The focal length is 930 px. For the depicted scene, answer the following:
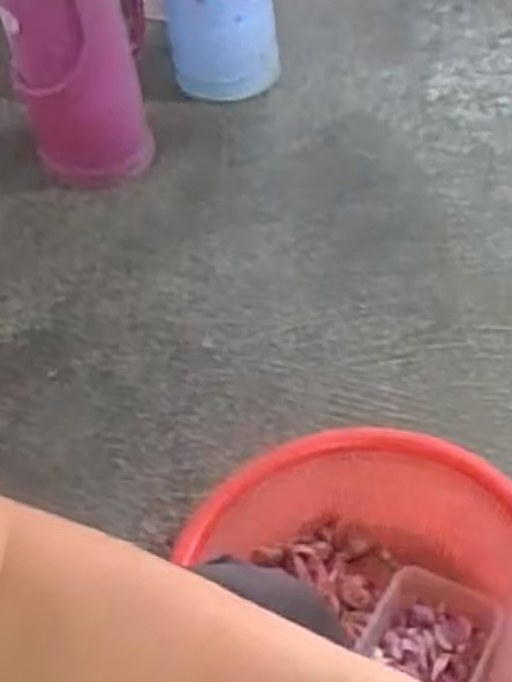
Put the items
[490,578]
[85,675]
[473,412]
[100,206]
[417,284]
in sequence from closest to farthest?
1. [85,675]
2. [490,578]
3. [473,412]
4. [417,284]
5. [100,206]

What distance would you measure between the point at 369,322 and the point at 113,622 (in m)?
0.845

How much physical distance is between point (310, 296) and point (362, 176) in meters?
0.247

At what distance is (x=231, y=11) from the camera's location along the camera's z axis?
1473 mm

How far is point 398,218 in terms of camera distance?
1279 millimetres

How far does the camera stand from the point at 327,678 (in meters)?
0.322

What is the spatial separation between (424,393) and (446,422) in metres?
0.053

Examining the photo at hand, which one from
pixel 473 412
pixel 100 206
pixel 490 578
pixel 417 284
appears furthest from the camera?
pixel 100 206

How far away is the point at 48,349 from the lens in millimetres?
1190

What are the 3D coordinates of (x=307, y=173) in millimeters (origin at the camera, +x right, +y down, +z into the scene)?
(78, -239, 1376)

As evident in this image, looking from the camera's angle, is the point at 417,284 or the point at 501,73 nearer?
the point at 417,284

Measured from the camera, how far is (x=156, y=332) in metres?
1.194

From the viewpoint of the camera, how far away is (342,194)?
4.347 ft

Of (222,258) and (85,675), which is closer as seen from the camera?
(85,675)

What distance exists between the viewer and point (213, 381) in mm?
1127

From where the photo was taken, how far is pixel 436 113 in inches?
57.28

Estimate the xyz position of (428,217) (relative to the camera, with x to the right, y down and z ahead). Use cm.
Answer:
(23.8, -16.9, 127.8)

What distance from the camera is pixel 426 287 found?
1.177 meters

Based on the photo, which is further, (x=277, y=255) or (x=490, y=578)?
(x=277, y=255)

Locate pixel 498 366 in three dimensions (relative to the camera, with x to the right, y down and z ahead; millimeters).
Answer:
(290, 29, 1088)

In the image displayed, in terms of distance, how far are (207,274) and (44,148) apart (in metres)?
0.388

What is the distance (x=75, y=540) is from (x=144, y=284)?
900mm

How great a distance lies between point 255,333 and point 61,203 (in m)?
0.412
